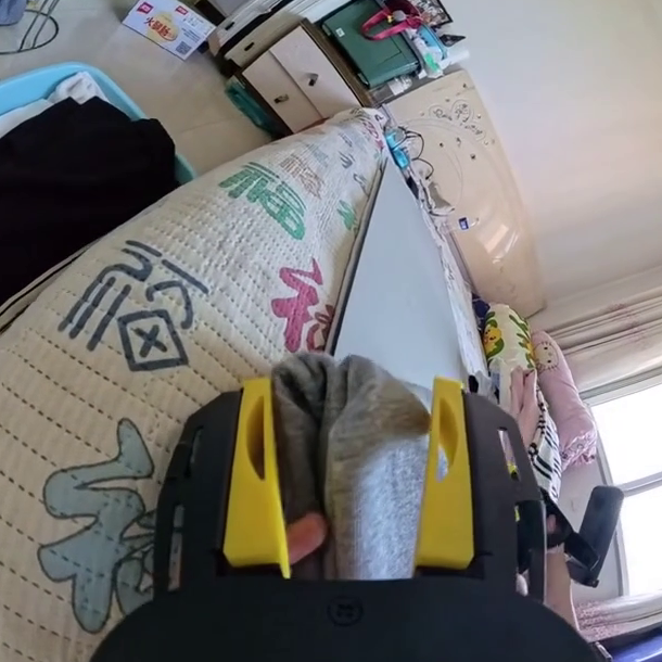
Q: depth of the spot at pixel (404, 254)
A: I'd estimate 24.1 inches.
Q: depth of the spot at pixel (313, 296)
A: I'd estimate 10.3 inches.
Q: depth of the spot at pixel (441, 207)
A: I'd estimate 60.4 inches.
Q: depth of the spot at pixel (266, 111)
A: I'd estimate 50.4 inches.
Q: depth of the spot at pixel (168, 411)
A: I'd estimate 4.6 inches.
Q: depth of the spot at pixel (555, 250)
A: I'd estimate 78.5 inches.
